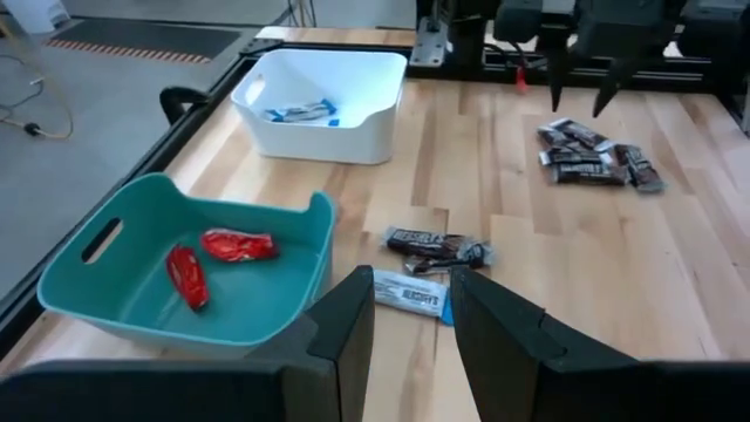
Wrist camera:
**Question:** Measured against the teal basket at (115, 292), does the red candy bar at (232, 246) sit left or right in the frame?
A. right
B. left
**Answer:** A.

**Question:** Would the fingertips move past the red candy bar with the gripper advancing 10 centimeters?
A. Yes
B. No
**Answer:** B.

